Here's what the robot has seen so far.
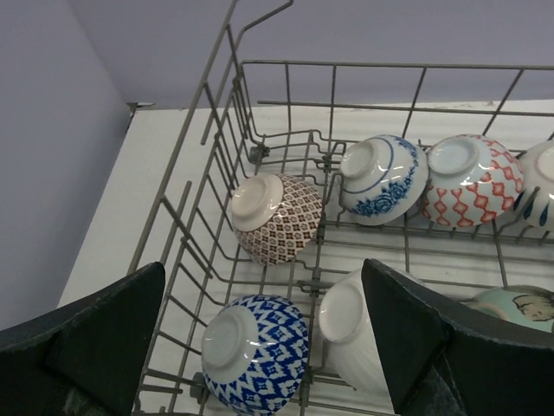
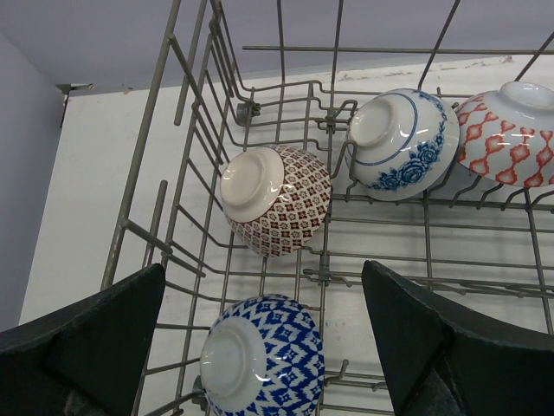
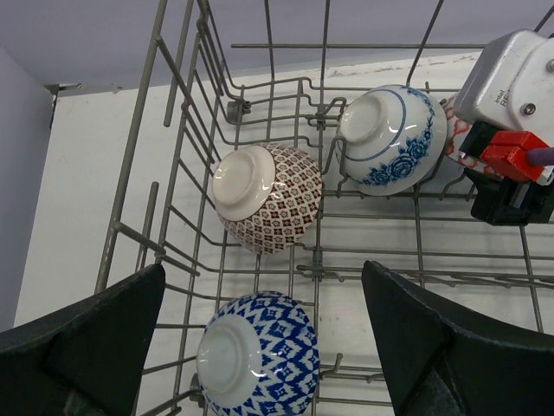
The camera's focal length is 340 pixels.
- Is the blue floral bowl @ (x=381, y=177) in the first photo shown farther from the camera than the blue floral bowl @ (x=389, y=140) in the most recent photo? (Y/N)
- Y
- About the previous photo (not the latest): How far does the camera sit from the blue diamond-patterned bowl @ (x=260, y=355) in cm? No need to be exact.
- 24 cm
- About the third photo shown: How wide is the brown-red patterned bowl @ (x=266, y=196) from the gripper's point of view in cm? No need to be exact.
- 9 cm
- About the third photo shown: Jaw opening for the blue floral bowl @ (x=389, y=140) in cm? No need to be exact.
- 10 cm
